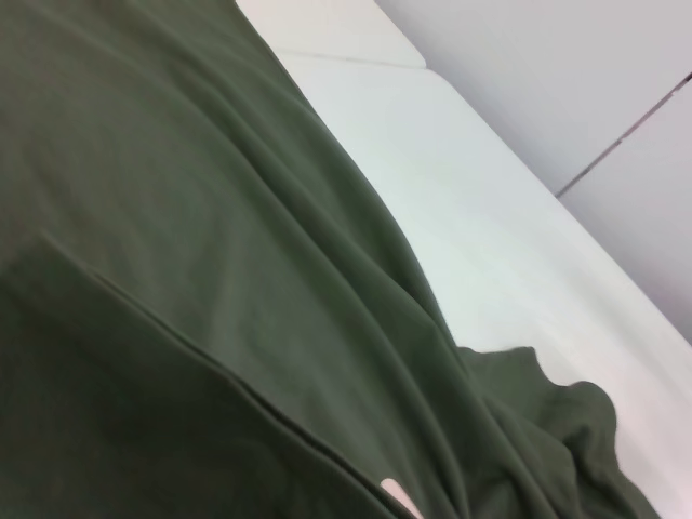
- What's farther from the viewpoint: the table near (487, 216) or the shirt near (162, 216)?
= table
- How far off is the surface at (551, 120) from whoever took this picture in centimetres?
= 72.2
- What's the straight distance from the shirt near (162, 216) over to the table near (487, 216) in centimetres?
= 32.4
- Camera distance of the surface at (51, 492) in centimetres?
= 20.1
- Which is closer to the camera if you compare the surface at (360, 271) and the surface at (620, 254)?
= surface at (360, 271)
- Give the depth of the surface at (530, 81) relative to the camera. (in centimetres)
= 72.5
